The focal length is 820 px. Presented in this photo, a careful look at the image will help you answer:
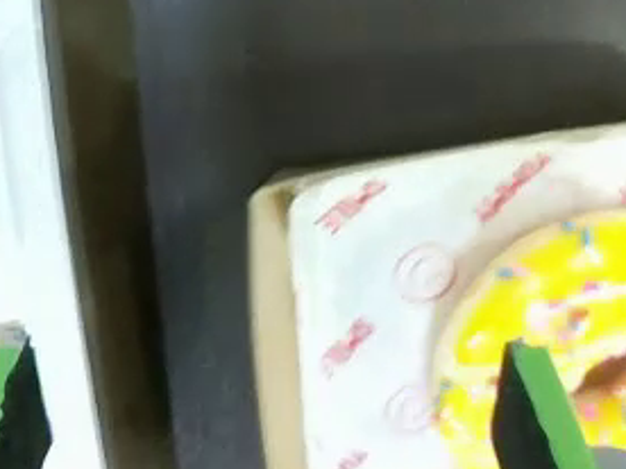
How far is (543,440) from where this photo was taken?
0.11m

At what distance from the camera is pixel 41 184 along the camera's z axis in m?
0.41

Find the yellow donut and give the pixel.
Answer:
(597, 352)

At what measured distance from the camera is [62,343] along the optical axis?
1.480 ft

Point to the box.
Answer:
(359, 320)

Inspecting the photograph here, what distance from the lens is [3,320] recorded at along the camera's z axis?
0.42 metres

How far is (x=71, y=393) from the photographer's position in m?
0.47
